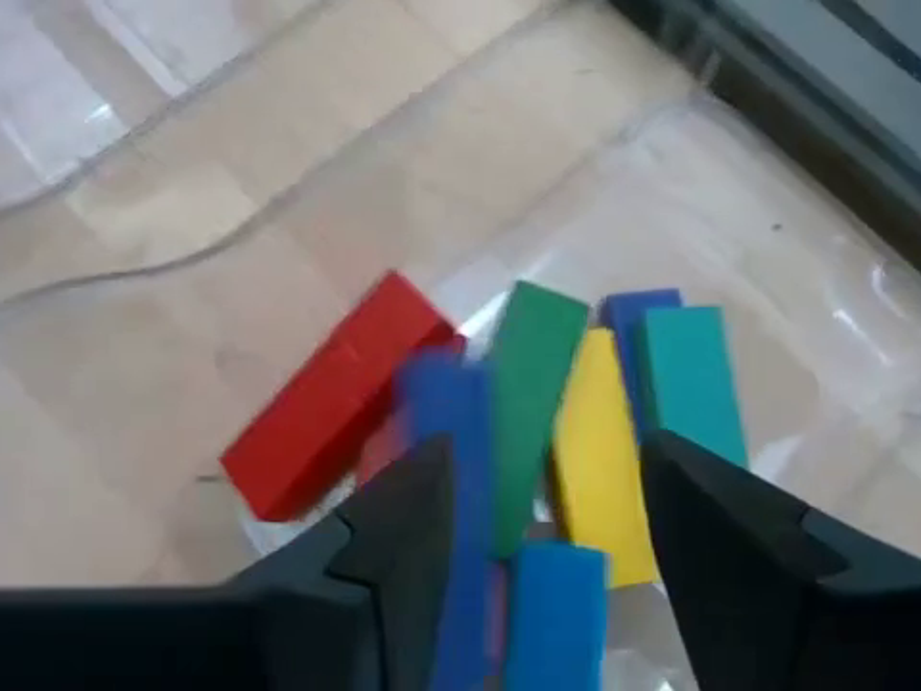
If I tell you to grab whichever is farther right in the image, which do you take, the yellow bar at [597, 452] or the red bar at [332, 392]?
the yellow bar
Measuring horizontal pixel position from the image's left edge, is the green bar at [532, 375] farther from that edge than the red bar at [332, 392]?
yes
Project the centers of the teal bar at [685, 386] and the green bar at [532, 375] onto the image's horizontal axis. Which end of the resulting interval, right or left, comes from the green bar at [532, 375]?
left
